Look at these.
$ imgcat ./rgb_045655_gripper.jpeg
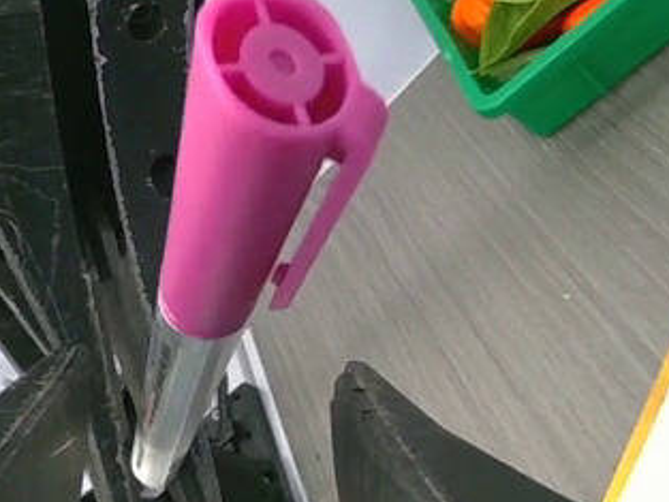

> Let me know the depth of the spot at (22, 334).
Approximately 8 inches.
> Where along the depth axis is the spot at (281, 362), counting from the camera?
Approximately 25 inches.
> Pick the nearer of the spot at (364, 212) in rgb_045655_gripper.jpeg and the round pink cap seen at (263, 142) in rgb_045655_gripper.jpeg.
The round pink cap seen at (263, 142) in rgb_045655_gripper.jpeg.
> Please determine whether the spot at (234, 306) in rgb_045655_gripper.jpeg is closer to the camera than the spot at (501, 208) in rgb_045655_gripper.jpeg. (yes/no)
Yes.
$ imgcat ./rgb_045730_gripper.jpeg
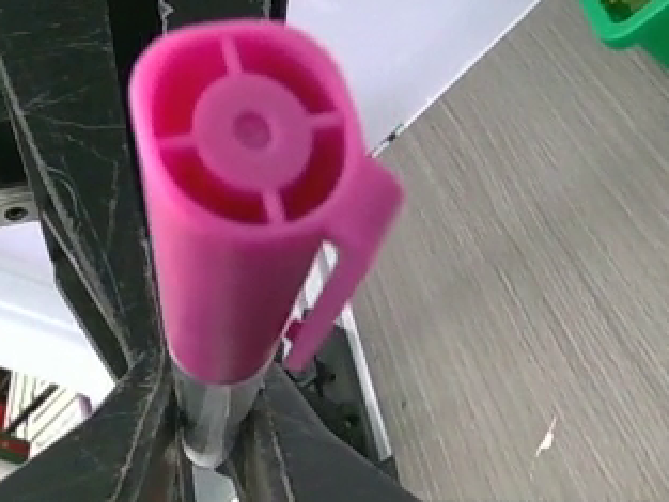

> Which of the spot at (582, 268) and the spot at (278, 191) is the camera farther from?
The spot at (582, 268).
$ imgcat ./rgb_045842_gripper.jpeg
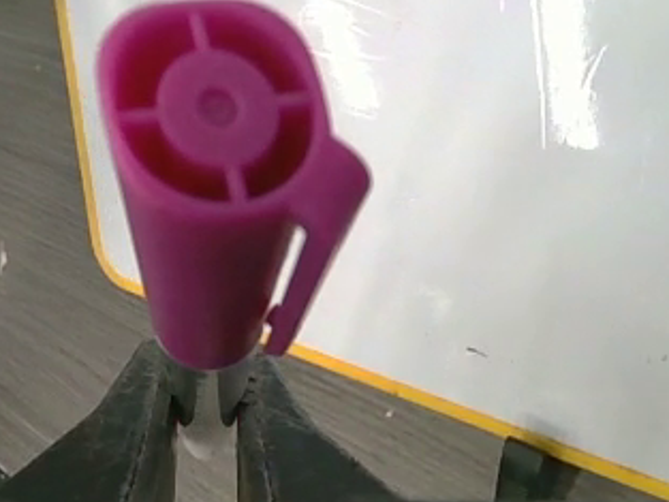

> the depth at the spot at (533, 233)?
Approximately 10 inches.
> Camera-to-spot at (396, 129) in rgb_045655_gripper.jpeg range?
Approximately 27 inches.
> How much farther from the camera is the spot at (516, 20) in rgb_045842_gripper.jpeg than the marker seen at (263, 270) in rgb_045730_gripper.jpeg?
7 inches.
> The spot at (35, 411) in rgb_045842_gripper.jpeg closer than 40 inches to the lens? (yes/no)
Yes.
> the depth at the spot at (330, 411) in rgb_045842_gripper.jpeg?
Approximately 14 inches.
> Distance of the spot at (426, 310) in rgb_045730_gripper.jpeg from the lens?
Approximately 23 inches.
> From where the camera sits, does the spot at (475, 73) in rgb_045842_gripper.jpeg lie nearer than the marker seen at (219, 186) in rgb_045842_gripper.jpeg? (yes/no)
No.
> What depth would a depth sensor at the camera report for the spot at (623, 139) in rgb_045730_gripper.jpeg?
Approximately 21 inches.
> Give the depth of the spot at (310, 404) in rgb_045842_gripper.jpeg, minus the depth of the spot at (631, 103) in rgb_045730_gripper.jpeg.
-7 inches.
